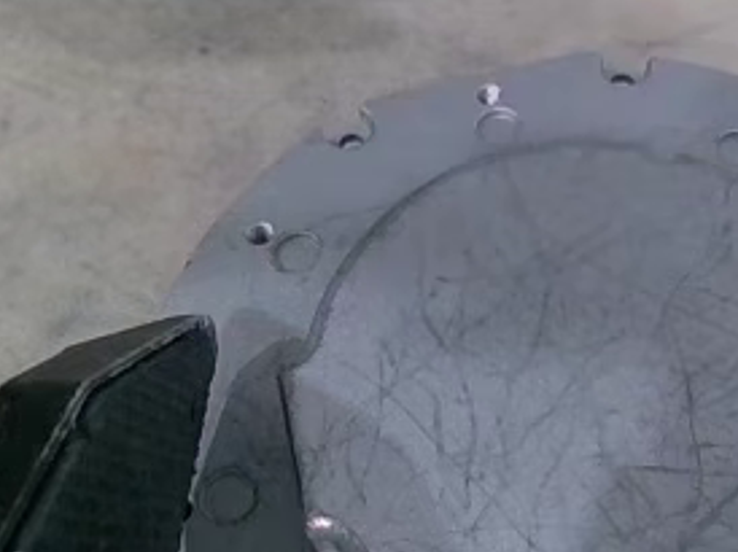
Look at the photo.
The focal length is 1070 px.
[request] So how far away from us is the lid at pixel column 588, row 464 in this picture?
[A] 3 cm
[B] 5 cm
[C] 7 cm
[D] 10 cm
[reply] D
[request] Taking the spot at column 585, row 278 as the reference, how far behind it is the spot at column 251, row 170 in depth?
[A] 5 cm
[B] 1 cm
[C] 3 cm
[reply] A
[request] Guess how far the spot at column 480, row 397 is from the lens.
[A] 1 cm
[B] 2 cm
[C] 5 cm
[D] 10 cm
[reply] D
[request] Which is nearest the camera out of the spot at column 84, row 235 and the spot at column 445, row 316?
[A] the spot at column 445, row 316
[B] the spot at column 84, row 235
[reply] A
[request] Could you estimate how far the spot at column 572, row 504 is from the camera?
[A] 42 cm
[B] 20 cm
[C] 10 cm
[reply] C
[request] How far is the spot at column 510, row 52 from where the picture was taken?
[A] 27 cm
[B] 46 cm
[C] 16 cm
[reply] C
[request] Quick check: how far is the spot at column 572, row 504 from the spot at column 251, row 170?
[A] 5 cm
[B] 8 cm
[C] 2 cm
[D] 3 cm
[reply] B
